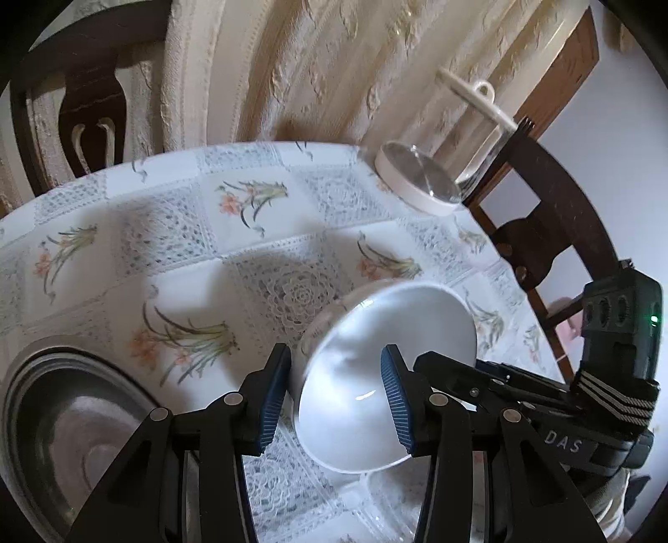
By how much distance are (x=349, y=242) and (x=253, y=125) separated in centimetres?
40.2

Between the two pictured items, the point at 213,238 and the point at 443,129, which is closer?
the point at 213,238

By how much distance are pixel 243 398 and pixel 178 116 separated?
43.5cm

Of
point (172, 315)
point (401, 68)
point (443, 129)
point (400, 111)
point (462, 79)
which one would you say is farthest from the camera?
point (400, 111)

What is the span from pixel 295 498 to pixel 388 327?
0.431ft

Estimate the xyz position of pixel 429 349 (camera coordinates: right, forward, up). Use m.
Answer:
(0.063, 0.160, -0.044)

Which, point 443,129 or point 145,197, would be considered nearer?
point 145,197

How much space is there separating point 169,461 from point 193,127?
0.462m

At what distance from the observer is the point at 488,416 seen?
2.64 inches

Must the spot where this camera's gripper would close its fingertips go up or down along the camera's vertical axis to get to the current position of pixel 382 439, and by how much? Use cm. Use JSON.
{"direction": "down", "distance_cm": 5.9}

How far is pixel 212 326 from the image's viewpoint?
163 millimetres

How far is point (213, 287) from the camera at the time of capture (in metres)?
0.177

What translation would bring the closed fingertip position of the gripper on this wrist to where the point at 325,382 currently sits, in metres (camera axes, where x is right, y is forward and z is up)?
(-0.005, 0.006, -0.021)

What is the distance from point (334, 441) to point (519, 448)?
0.097 meters

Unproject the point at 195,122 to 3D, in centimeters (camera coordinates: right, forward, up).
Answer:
(-23.3, 32.0, 26.8)

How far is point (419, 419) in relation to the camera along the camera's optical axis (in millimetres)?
69

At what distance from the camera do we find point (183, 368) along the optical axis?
0.140m

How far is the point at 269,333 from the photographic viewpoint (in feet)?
0.581

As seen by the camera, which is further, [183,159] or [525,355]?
[525,355]

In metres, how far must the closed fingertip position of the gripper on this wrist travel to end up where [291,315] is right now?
0.068

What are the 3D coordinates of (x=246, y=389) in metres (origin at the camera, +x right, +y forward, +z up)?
(-0.031, 0.082, -0.038)

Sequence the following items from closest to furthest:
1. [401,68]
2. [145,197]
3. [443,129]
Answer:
[145,197] → [443,129] → [401,68]

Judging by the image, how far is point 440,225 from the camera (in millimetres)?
338

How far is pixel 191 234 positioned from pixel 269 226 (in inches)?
2.78

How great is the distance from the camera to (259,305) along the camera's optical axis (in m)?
0.184

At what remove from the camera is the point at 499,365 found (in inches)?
5.74

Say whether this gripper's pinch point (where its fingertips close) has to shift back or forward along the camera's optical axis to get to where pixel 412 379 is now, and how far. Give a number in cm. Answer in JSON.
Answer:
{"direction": "back", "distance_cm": 4.2}
